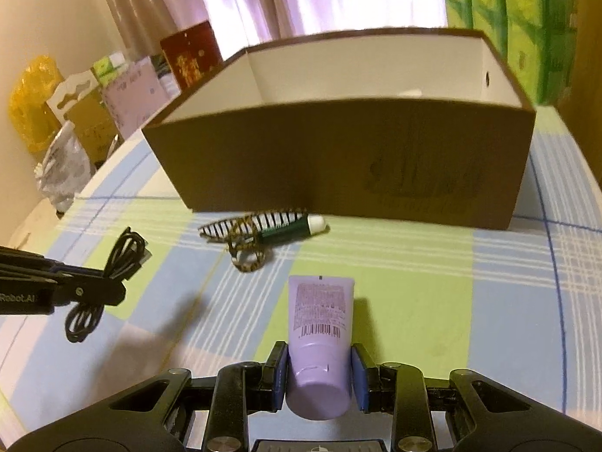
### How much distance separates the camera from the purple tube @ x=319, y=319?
around 5.5 inches

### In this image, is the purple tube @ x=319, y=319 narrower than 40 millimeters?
yes

